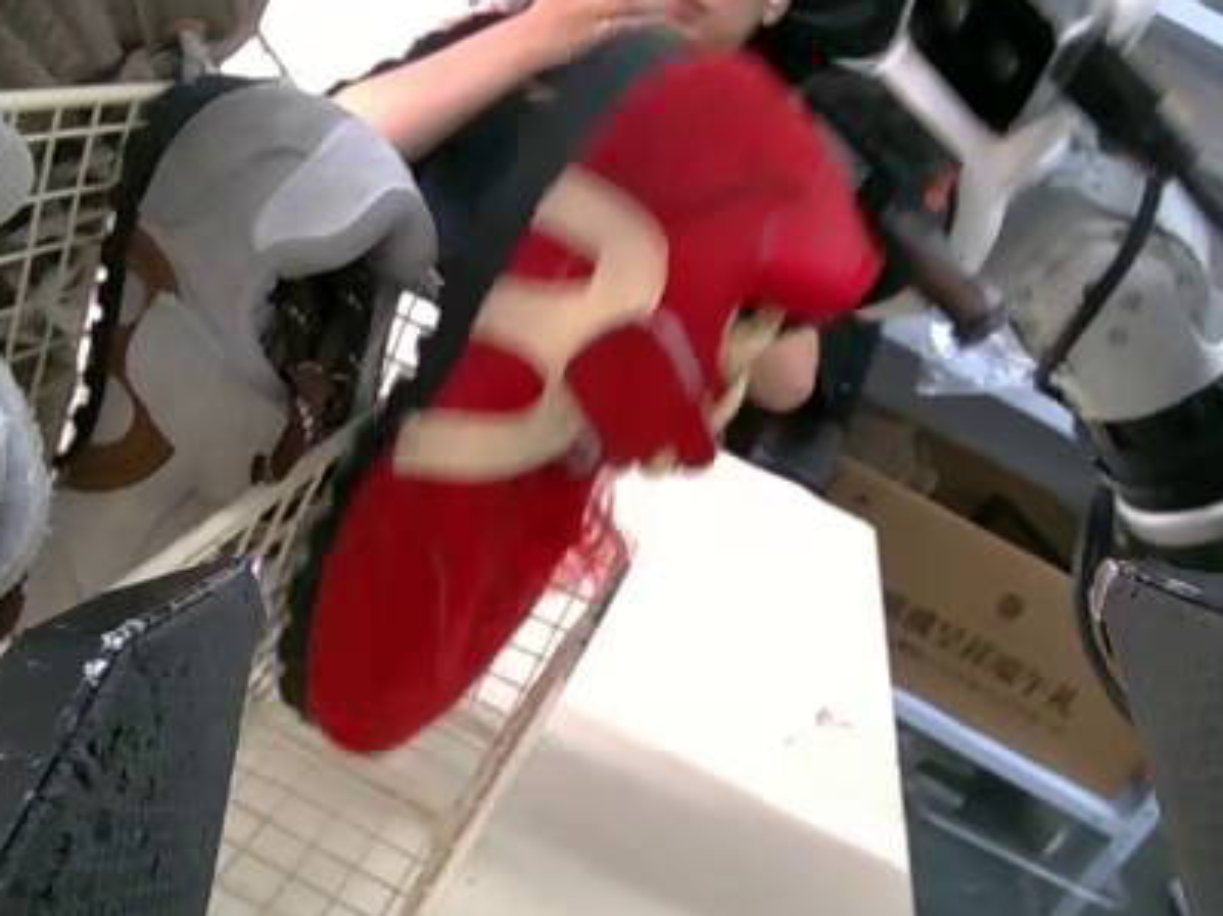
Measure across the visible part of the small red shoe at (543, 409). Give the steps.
Actual size ≈ 15.9 cm
Endpoints: (284, 691), (812, 119)
Size in the image = sqrt((812 - 284)^2 + (691 - 119)^2) = 778 px
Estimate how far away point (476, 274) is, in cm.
22.6
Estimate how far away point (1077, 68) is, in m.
0.294
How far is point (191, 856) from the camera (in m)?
0.085
